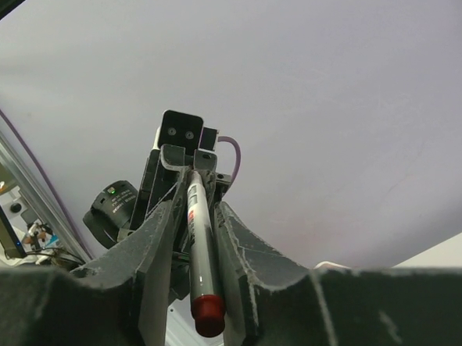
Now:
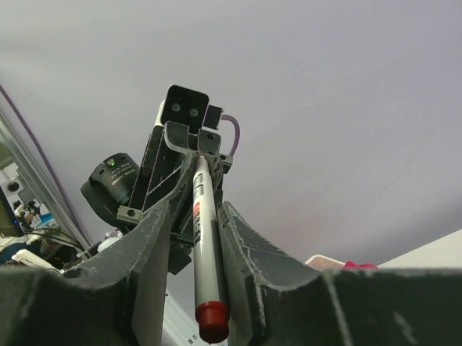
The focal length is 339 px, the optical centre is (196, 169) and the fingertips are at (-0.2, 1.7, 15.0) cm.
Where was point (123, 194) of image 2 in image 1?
[124, 221]
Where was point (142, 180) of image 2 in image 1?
[141, 202]
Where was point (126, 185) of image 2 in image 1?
[126, 212]
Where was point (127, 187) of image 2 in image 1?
[127, 214]
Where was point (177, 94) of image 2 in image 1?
[172, 119]
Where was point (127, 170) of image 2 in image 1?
[128, 197]
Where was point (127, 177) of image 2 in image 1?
[127, 204]
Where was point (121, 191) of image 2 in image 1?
[122, 218]
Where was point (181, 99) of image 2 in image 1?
[177, 123]
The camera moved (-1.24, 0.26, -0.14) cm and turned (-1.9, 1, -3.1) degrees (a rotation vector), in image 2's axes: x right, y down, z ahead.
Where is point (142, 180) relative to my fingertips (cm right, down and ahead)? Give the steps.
In image 1: (141, 202)
Lens distortion: small
With the camera's turn undone = (141, 202) rotated by (1.9, -1, 3.1) degrees = (134, 188)
Parallax in x = 134 − 142 = -8 px, too small to triangulate
Estimated depth ≈ 28.8 cm
Right of the camera = (x − centre x) × depth ÷ focal length = (142 − 196) × 28.8 ÷ 339 = -4.6 cm
Down from the camera = (y − centre y) × depth ÷ focal length = (180 − 169) × 28.8 ÷ 339 = 0.9 cm
Offset = (right, down, depth) − fingertips = (-4.6, 0.9, 28.8) − (-0.2, 1.7, 15.0) = (-4.4, -0.8, 13.8) cm
Would the fingertips close on that exact spot? no
